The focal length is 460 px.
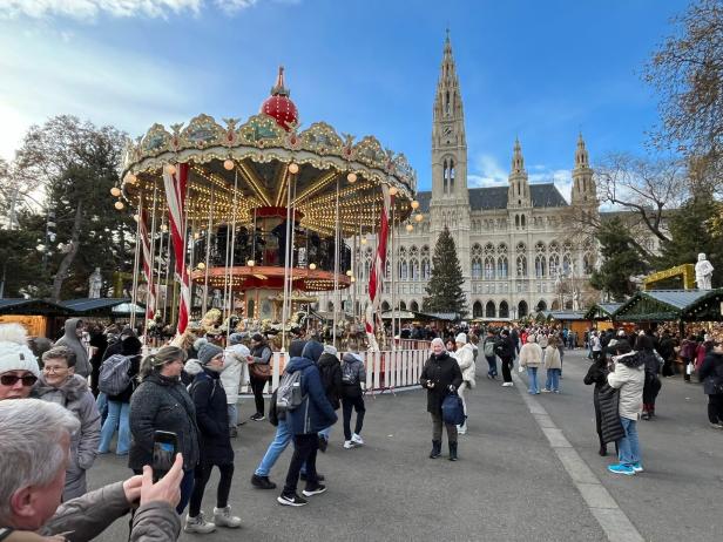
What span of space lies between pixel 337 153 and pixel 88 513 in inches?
440

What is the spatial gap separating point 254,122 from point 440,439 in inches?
352

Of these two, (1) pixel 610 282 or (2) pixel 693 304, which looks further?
(1) pixel 610 282

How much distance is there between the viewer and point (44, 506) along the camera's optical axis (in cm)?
120

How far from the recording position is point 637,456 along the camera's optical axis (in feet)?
18.8

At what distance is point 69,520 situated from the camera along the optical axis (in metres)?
1.60

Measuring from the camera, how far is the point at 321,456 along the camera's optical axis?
20.1ft

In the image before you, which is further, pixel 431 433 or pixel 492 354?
pixel 492 354

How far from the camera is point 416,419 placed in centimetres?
852

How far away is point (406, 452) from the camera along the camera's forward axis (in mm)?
6375

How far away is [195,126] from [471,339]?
30.2 ft

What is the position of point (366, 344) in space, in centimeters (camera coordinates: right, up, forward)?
(16, -217, 1366)

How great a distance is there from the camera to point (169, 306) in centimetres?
2806

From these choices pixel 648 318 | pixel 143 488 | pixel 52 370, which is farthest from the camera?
pixel 648 318

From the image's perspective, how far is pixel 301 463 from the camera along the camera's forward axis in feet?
14.6

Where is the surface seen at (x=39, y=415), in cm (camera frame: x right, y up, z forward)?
(-87, -39, 125)

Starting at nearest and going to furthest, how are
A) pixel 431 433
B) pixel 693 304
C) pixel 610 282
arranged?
pixel 431 433 < pixel 693 304 < pixel 610 282

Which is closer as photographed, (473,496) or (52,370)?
(52,370)

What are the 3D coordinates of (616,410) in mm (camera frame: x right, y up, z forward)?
(3179, -1732, 5754)

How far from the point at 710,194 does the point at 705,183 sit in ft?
7.49

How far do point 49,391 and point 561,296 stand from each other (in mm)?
71341

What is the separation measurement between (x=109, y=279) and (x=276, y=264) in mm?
22992

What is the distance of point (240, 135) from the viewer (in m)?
11.5
